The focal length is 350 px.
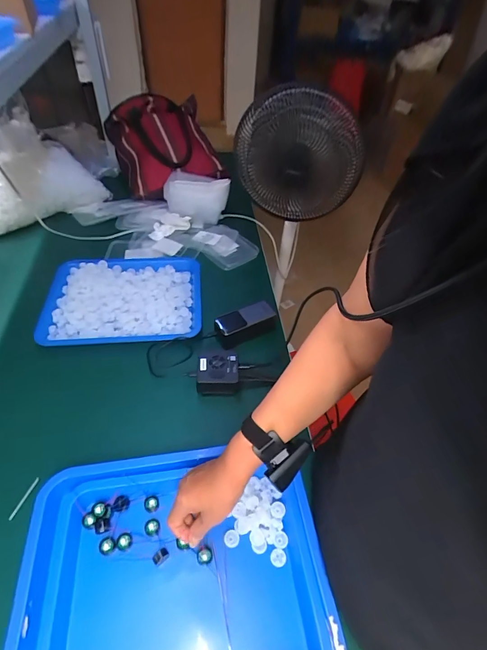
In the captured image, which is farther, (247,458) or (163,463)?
(163,463)

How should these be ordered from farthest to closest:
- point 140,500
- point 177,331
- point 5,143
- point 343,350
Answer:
point 5,143
point 177,331
point 140,500
point 343,350

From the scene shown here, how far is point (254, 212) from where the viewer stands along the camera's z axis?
1.005m

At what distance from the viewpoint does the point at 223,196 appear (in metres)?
0.926

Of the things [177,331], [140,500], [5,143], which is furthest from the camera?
[5,143]

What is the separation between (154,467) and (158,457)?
1.5 centimetres

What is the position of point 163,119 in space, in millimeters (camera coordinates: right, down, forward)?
(-211, -544, 929)

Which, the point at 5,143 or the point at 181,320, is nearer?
the point at 181,320

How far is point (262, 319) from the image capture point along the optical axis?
72.7 centimetres

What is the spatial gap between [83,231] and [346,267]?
150.8 centimetres

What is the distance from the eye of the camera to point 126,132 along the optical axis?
2.983ft

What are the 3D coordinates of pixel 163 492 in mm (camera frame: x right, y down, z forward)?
(-121, 251, 525)

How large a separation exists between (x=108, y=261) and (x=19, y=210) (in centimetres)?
28.9

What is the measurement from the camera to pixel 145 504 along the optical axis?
0.511 meters

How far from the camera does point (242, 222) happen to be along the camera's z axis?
39.90 inches

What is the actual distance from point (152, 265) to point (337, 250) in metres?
1.355

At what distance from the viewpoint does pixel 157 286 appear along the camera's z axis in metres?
0.788

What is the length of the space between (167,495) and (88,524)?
0.111 m

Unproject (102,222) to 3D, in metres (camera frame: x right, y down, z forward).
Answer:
(-0.364, -0.263, 0.901)

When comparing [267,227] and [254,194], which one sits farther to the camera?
[267,227]

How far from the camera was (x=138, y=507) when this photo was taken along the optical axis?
508 mm

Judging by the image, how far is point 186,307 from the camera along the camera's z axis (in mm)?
778

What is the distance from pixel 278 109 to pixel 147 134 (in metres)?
0.389
